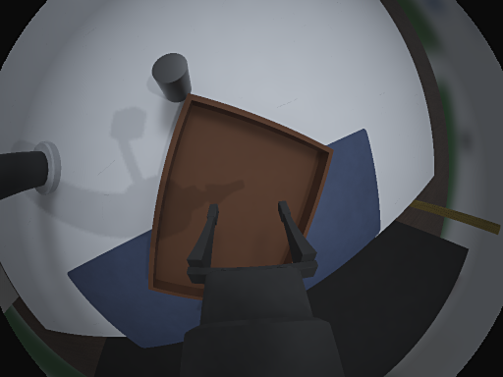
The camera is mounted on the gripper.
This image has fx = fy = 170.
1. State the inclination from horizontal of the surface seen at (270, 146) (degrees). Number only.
0
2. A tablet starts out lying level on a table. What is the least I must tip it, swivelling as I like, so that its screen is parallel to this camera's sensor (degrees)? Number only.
17
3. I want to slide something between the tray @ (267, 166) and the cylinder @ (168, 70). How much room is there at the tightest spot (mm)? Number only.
4
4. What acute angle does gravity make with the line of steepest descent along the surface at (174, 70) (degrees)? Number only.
90
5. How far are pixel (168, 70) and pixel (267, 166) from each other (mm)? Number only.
176
